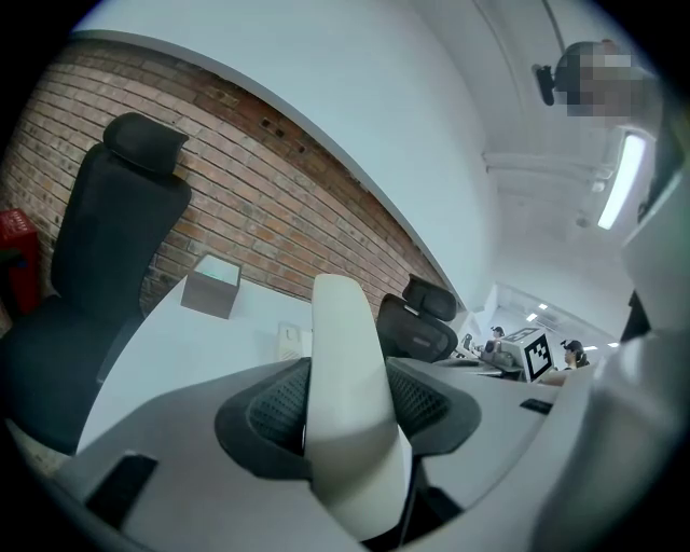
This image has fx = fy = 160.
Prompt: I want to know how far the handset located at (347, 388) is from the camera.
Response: ~3.6 inches

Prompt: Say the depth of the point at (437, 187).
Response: ~37.6 inches

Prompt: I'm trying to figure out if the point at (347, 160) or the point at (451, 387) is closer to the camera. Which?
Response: the point at (451, 387)

